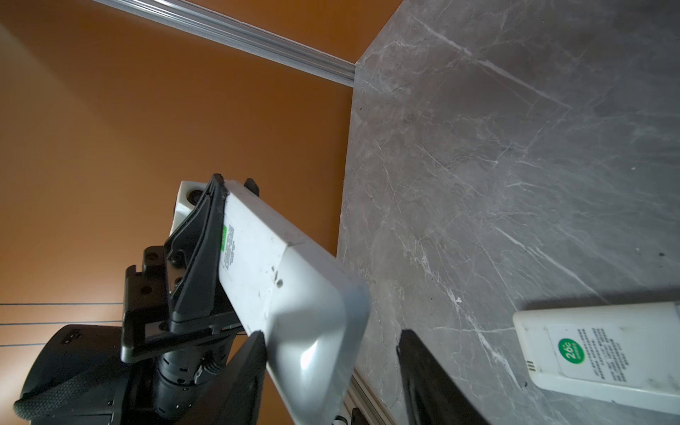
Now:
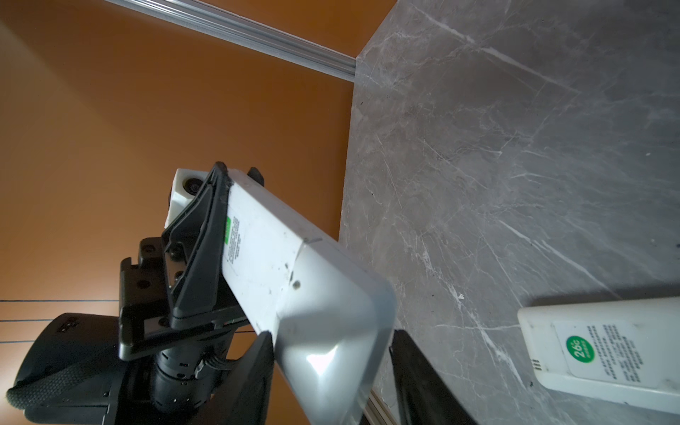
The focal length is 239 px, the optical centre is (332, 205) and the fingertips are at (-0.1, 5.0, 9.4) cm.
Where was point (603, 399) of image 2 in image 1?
[593, 398]
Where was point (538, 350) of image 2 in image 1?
[532, 352]
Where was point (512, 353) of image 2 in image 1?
[507, 354]
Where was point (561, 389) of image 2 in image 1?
[554, 388]
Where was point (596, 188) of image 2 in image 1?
[586, 199]
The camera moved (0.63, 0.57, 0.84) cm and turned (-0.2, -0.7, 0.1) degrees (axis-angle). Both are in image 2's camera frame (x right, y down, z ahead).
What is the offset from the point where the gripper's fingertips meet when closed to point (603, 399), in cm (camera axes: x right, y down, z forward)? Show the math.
Match in image 1: (593, 398)
Lens distortion: small
Without the rotation = (593, 398) rotated by (0.2, 0.7, -0.1) degrees = (599, 399)
Parallax in x = 599 - 603 = -4 px, too small to triangulate
Estimated depth ≈ 15.1 cm
Right of the camera ≈ 17.2 cm
Down from the camera ≈ 11.5 cm
Offset = (right, down, depth) - fingertips = (17.2, 11.5, 15.1) - (-0.1, 5.0, 9.4) = (17.3, 6.5, 5.7) cm
Is that point where the fingertips would close? no
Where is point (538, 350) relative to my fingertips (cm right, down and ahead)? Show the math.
Match in image 1: (532, 352)
Lens distortion: small
Without the rotation = (532, 352) rotated by (0.2, 0.7, -0.1) degrees = (537, 352)
Parallax in y = 352 - 350 = 2 px, too small to triangulate
Estimated depth ≈ 18.3 cm
Right of the camera ≈ 15.9 cm
Down from the camera ≈ 10.4 cm
Offset = (right, down, depth) - fingertips = (15.9, 10.4, 18.3) - (-0.1, 5.0, 9.4) = (16.0, 5.4, 8.9) cm
Is that point where the fingertips would close? no
